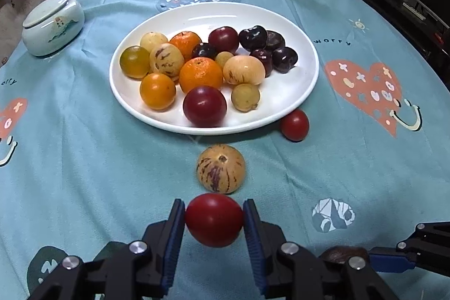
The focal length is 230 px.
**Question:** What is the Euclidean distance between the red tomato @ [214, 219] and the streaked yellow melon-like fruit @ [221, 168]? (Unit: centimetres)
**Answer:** ~6.9 cm

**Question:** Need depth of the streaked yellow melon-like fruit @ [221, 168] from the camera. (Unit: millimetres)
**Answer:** ~176 mm

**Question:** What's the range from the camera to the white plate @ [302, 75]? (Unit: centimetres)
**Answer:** ~24.2 cm

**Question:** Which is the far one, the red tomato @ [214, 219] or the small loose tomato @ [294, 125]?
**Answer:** The small loose tomato

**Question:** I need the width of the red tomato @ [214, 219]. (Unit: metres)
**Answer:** ~0.031 m

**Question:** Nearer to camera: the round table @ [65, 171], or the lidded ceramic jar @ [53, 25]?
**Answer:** The round table

